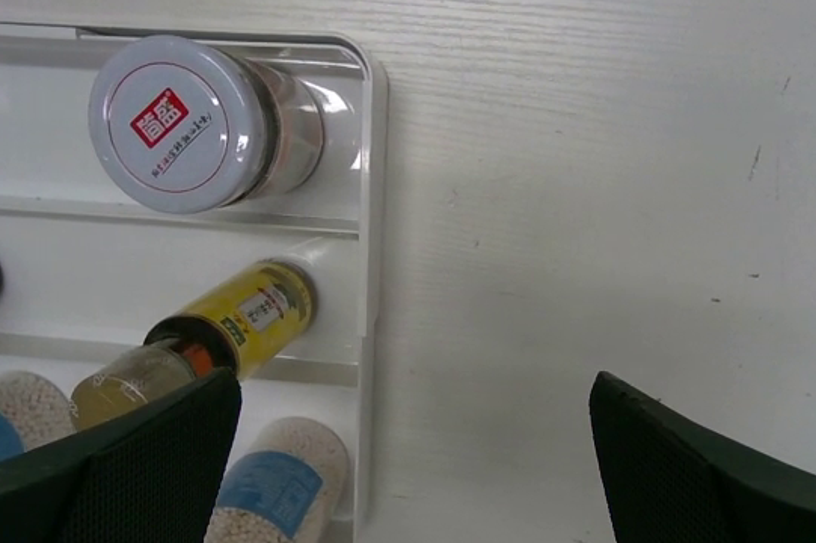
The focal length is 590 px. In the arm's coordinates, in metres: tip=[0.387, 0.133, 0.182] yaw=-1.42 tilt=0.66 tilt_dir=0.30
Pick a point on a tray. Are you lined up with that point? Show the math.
Tray: pixel (97, 266)
Spot straight below the gripper: (462, 272)
Gap right in the image: about -0.203 m
Gap up in the image: about 0.000 m
Image right, in the arm's axes = (cos(yaw), sin(yaw)) = (cos(-1.42), sin(-1.42)) = (0.150, -0.989)
Image up, in the arm's axes = (-sin(yaw), cos(yaw)) = (0.989, 0.150)
Move = gap right * image right + gap up * image up = -0.203 * (0.150, -0.989) + 0.000 * (0.989, 0.150) = (-0.030, 0.201) m
New position = tip + move = (0.387, 0.133) + (-0.030, 0.201) = (0.357, 0.334) m
Distance to move = sqrt((-0.030)^2 + 0.201^2) = 0.203 m
Lined up (within 0.02 m)? 0.203 >= 0.02, so no
